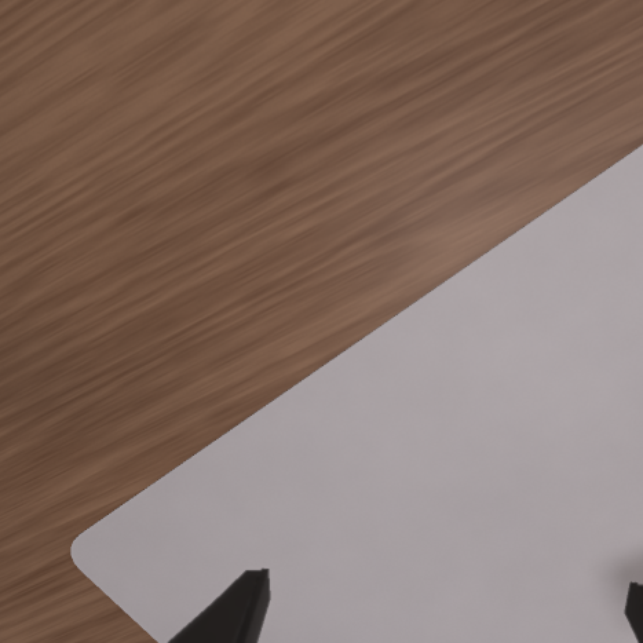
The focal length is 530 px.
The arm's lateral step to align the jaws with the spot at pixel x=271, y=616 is 0.06 m to the left.
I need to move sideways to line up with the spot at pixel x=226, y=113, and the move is 0.06 m to the left.
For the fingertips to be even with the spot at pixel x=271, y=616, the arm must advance 0.09 m.
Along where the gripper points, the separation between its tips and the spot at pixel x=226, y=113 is 0.09 m.
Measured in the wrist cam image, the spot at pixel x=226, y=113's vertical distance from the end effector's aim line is 0.09 m up.
